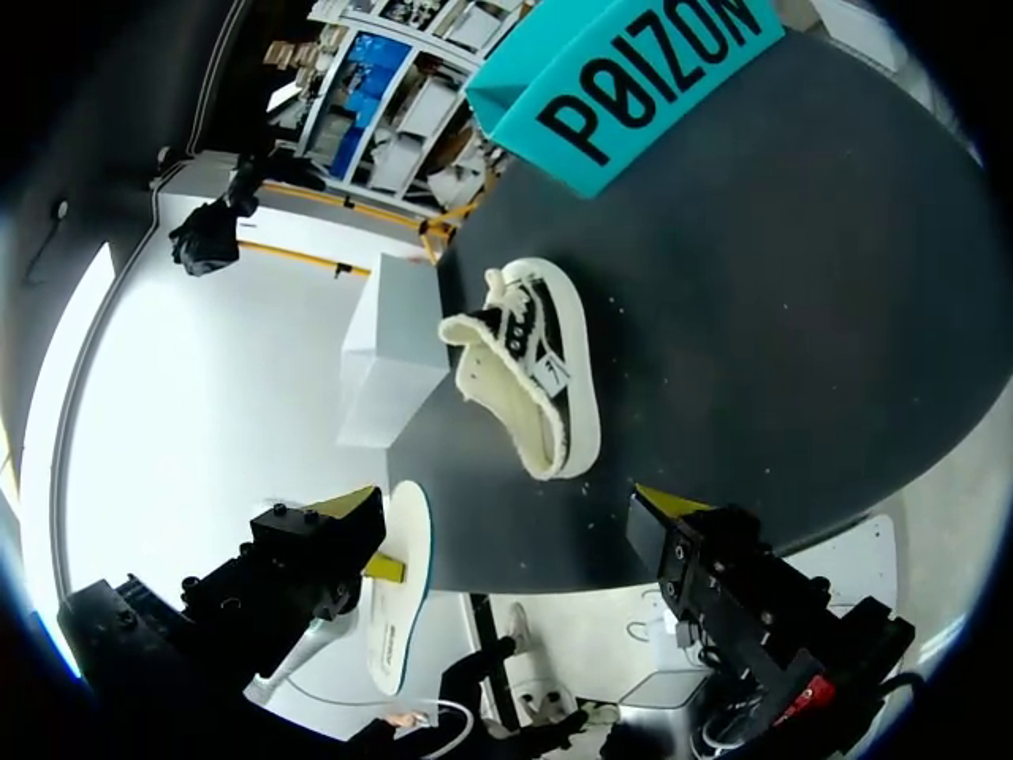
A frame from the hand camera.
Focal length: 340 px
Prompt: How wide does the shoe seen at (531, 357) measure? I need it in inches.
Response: Somewhere near 5.5 inches.

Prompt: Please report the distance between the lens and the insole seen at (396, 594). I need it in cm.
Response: Close to 25.8 centimetres.

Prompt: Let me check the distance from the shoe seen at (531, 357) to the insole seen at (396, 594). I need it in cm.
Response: Looks like 26.5 centimetres.

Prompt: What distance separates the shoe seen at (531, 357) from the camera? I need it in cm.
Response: Roughly 30.7 centimetres.

